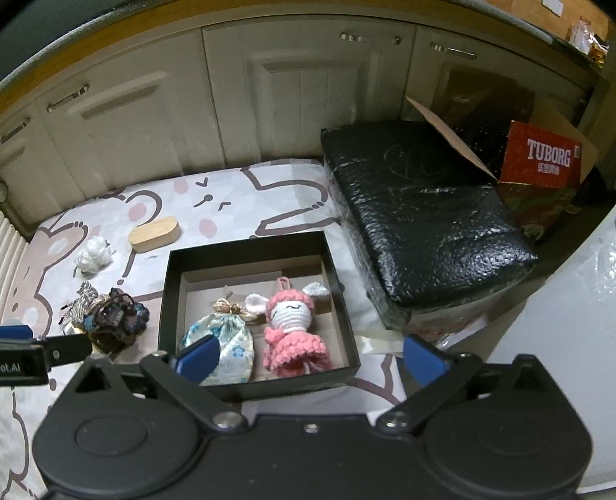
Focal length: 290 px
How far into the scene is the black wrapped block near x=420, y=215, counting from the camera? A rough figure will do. approximately 35 cm
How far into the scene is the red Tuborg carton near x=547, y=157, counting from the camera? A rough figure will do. approximately 35 cm
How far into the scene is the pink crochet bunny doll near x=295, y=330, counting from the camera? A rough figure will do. approximately 29 cm
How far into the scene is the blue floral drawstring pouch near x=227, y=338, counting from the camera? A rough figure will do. approximately 31 cm
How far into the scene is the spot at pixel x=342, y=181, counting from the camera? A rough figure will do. approximately 40 cm
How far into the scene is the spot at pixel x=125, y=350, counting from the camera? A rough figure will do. approximately 31 cm
